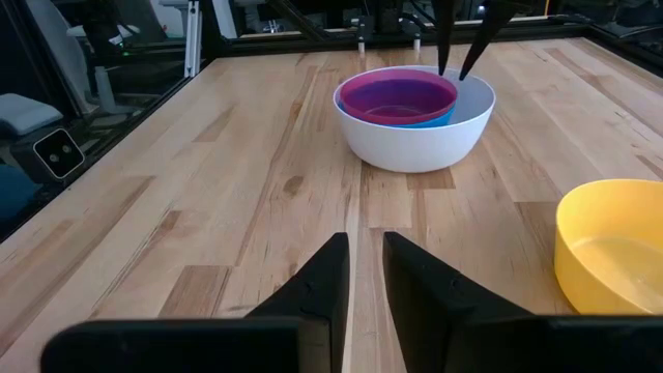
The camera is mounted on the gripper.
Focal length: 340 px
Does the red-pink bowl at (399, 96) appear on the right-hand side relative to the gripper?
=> Yes.
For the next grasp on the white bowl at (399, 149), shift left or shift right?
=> right
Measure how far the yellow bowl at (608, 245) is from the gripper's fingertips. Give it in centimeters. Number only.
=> 23.5
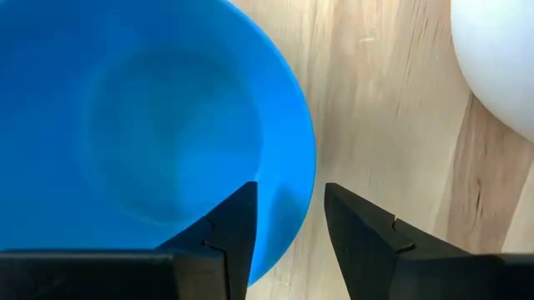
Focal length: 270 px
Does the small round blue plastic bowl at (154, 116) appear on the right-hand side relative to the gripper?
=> No.
